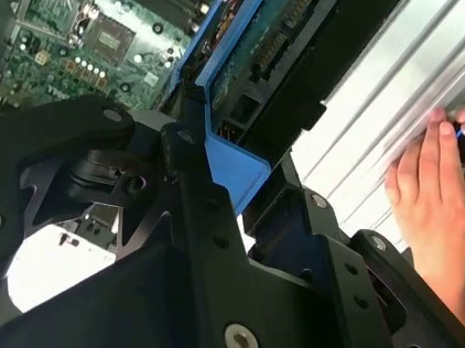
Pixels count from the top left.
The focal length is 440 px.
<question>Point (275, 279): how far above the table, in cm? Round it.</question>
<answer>39 cm</answer>
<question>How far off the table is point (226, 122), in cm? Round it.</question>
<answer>34 cm</answer>
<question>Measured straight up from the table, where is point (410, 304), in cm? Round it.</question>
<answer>39 cm</answer>
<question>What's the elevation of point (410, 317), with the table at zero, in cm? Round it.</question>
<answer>39 cm</answer>
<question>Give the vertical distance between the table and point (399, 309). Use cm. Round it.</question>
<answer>38 cm</answer>
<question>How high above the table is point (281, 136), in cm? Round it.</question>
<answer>34 cm</answer>
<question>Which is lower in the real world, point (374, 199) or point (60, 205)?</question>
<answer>point (374, 199)</answer>
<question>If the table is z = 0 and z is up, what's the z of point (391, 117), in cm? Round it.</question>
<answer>0 cm</answer>
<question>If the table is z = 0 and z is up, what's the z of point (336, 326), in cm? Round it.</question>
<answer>41 cm</answer>
